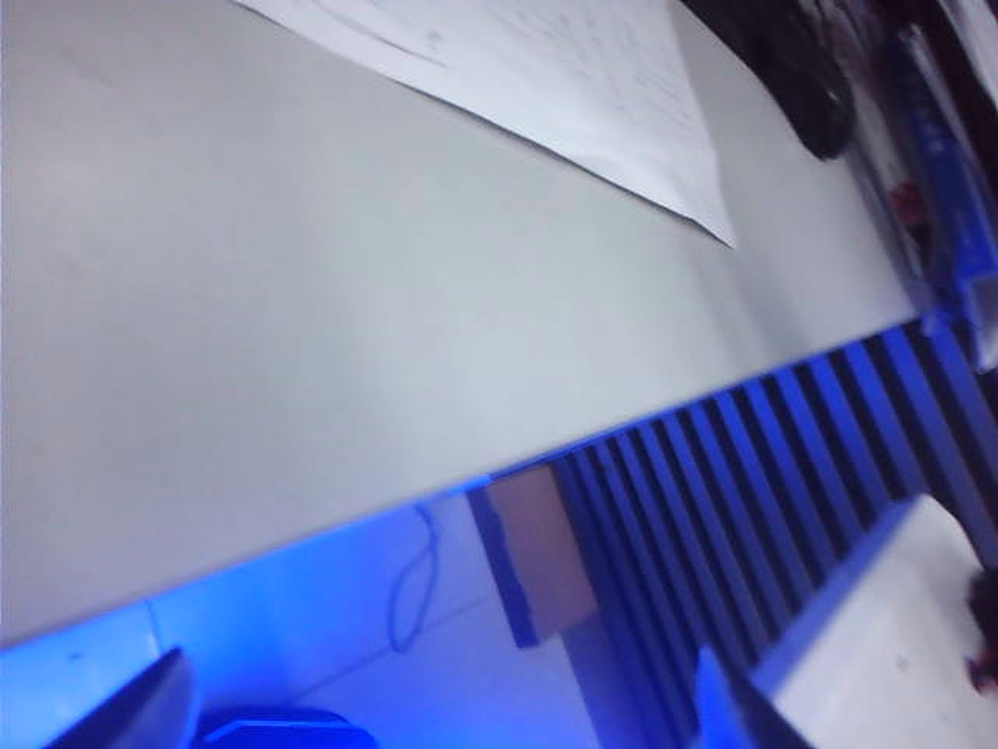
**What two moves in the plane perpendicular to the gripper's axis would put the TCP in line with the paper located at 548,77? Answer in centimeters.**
You'd move 2.2 cm to the right and 4.5 cm up.

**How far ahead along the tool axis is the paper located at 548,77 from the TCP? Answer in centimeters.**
Something like 25.8 cm.

